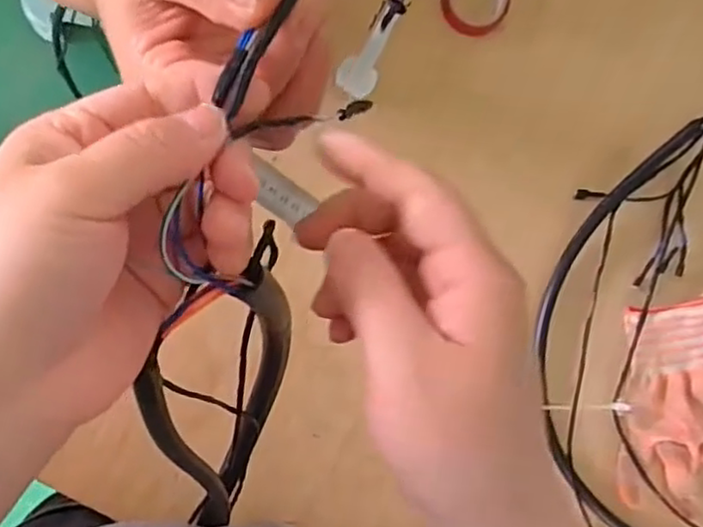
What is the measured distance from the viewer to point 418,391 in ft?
0.618

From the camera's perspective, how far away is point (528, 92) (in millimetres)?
540

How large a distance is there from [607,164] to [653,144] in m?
0.035

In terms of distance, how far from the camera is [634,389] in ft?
1.730

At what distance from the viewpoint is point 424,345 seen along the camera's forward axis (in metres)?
0.193

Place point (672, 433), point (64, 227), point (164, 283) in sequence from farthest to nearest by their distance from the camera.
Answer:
point (672, 433), point (164, 283), point (64, 227)

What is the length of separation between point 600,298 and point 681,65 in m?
0.187

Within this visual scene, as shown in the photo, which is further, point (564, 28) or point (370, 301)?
point (564, 28)

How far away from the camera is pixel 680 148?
53.4 centimetres

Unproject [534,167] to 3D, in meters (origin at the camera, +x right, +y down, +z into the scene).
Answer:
(0.137, -0.069, 0.535)

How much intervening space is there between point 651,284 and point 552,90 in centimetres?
16.6

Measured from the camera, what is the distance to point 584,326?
0.517m

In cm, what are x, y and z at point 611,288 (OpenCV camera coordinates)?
(19.4, 2.2, 52.4)

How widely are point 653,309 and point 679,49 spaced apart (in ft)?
0.644

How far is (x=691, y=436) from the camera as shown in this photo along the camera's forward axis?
20.31 inches

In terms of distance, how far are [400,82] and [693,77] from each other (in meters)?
0.221

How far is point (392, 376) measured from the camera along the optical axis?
0.192m

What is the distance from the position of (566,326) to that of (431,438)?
1.187ft

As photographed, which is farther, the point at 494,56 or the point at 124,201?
the point at 494,56

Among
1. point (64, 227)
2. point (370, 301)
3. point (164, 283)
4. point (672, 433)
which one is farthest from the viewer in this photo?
point (672, 433)

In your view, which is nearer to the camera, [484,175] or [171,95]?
[171,95]

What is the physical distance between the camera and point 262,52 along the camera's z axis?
214 millimetres

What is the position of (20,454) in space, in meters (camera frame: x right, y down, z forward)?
(-0.099, 0.057, 0.187)
